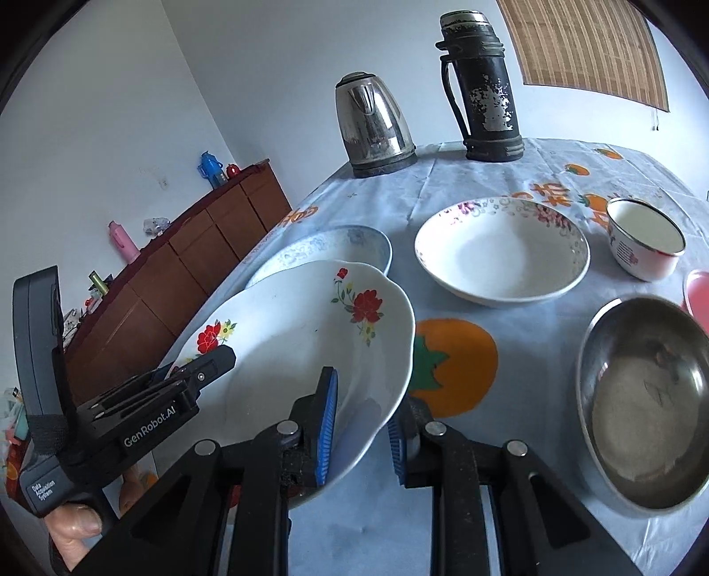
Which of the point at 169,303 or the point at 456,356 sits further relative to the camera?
the point at 169,303

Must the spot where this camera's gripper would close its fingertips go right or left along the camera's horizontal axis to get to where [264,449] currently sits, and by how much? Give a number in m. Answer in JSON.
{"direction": "left", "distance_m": 0.028}

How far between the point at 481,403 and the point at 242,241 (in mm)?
2246

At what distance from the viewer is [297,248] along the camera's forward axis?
349 mm

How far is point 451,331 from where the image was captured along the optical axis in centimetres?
20.9

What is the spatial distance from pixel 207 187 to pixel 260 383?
8.637 ft

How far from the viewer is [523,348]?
0.17m

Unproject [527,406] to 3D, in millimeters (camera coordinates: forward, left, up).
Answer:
(144, -111, -66)

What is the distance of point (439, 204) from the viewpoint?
0.37m

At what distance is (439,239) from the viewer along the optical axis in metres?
0.28

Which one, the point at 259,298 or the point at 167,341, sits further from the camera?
the point at 167,341

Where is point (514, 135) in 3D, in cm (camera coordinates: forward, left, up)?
(39.4, -31.2, 33.6)

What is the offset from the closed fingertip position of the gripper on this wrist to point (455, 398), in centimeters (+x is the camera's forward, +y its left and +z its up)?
(3.9, -6.5, -2.7)

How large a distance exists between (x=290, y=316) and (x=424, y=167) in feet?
1.57

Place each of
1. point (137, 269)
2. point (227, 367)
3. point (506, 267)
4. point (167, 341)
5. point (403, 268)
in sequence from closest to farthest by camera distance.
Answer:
point (227, 367) → point (506, 267) → point (403, 268) → point (137, 269) → point (167, 341)

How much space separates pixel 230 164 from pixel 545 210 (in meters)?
2.83

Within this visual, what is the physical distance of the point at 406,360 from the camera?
0.342 feet

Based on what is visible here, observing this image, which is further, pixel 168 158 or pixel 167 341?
pixel 168 158

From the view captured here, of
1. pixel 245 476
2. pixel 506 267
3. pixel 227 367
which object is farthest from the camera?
pixel 506 267

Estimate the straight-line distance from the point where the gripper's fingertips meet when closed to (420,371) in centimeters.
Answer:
8.1

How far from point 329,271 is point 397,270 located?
0.12m

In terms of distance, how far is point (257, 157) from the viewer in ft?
7.18

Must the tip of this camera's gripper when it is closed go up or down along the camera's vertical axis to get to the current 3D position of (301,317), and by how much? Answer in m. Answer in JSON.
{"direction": "up", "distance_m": 0.028}

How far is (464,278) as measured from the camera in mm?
243

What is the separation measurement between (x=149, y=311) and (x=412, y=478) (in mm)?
1933

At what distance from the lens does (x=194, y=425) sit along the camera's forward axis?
0.486 feet

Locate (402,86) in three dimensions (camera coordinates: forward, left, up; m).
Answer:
(1.317, -0.292, 1.411)
